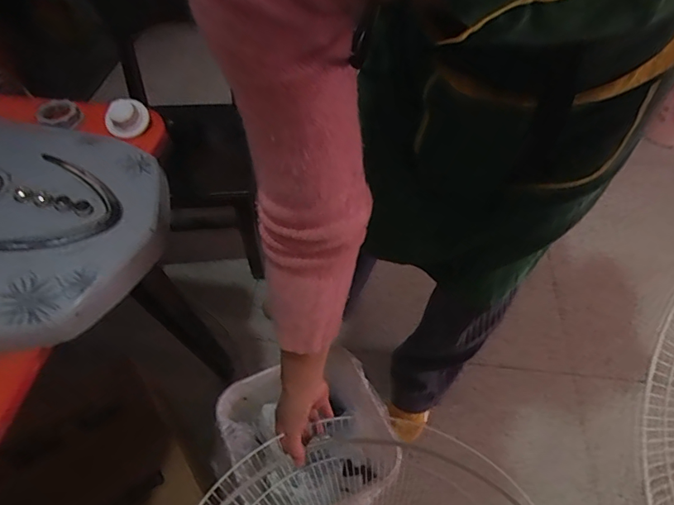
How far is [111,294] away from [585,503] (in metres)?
0.94

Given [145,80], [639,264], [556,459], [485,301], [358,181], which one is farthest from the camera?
[639,264]

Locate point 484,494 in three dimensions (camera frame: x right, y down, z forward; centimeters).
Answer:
(29.3, 48.2, 92.8)

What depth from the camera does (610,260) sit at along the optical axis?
1234 millimetres

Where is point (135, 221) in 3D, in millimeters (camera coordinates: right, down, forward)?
(-186, -28, 433)

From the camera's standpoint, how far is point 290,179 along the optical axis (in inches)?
13.53

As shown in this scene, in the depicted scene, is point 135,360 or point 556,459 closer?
point 135,360

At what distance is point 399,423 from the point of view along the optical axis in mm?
923

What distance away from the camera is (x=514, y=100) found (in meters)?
0.49

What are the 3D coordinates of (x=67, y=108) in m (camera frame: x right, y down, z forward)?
(-0.318, -0.170, 0.556)

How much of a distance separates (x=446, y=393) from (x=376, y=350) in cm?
19.1

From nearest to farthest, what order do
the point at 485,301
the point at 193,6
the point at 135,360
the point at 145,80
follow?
the point at 193,6 → the point at 485,301 → the point at 135,360 → the point at 145,80

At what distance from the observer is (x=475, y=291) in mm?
684

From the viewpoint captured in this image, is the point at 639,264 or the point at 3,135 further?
the point at 639,264

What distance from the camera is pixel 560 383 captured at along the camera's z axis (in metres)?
1.03

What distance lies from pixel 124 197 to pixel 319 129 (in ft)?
0.77

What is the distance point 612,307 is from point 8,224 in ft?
3.98

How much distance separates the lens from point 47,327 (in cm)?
38.4

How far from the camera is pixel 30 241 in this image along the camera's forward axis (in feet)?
1.32

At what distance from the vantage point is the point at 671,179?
1459 millimetres

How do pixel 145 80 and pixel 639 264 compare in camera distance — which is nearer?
pixel 145 80

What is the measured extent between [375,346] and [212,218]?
0.48 metres

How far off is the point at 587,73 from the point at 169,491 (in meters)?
0.74
